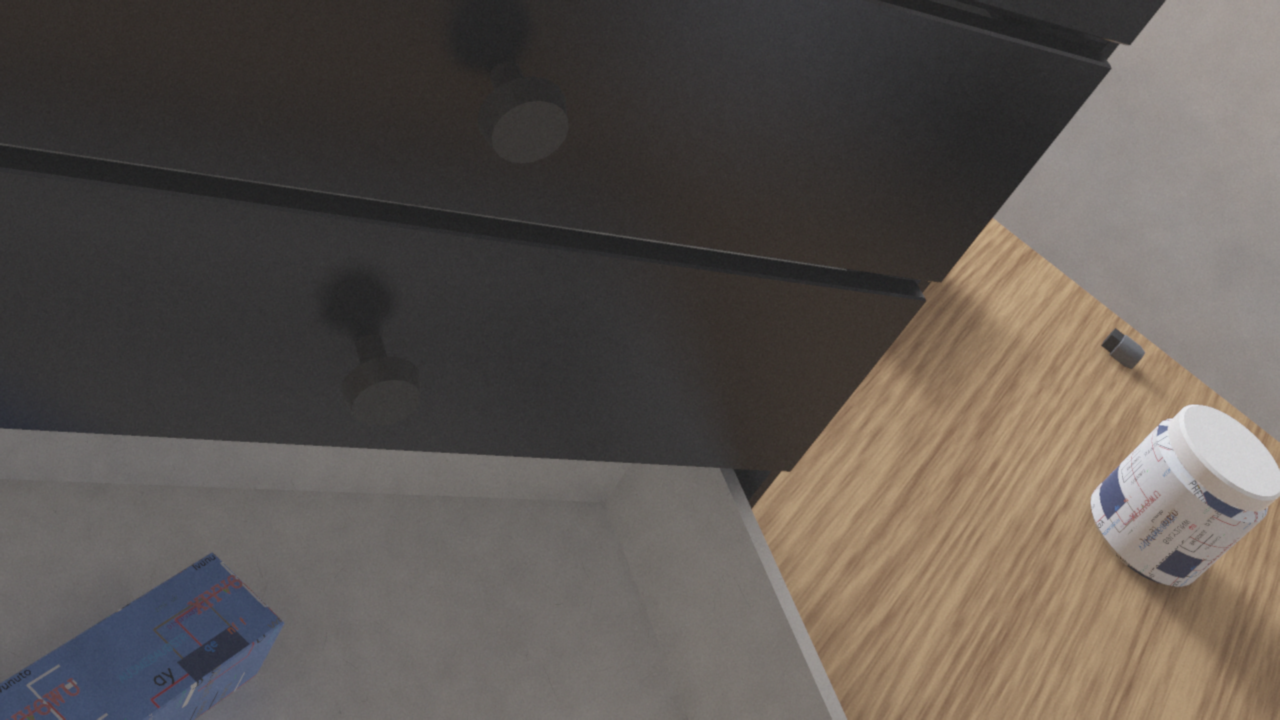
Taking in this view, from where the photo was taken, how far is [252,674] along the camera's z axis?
2.107ft

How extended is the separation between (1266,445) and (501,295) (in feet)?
2.893

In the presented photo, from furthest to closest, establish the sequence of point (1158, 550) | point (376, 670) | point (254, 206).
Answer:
1. point (1158, 550)
2. point (376, 670)
3. point (254, 206)

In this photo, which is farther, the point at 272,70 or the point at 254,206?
the point at 254,206

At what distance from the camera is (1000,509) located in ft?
3.291

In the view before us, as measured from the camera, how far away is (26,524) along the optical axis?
648mm

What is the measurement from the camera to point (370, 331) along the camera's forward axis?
547mm

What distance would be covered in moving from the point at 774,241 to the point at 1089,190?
100.4 cm

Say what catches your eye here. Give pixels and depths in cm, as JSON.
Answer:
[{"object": "plug", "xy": [1123, 349], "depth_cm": 121.1}]

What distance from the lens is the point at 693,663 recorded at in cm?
74.2

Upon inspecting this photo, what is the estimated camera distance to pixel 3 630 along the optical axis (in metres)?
0.610

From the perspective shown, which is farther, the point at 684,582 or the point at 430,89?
the point at 684,582

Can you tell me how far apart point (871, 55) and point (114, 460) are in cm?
37.0

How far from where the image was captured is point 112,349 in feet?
1.685

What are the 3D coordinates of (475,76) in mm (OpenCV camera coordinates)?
(-51, -87, 477)

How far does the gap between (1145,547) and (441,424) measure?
22.93 inches

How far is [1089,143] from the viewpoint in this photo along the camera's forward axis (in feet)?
4.872

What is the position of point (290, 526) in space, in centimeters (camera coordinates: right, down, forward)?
(-16.0, 7.6, 71.2)
